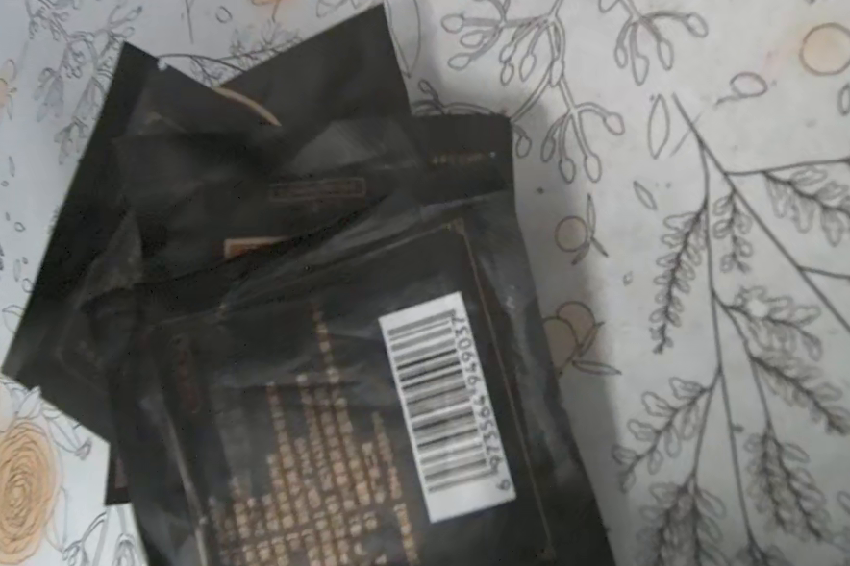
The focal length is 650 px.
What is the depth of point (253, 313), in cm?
12.6
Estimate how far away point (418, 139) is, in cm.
13.0
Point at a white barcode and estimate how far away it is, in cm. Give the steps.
Position in the image: (465, 482)
Edge pixels: (405, 418), (489, 396)
Apparent size = sqrt((489 - 405)**2 + (418 - 396)**2) = 87 px
Real size ~ 1.6 cm
Depth = focal length * real size / apparent size = 650 * 1.6 / 87 = 12.0 cm
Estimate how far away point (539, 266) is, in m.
0.133
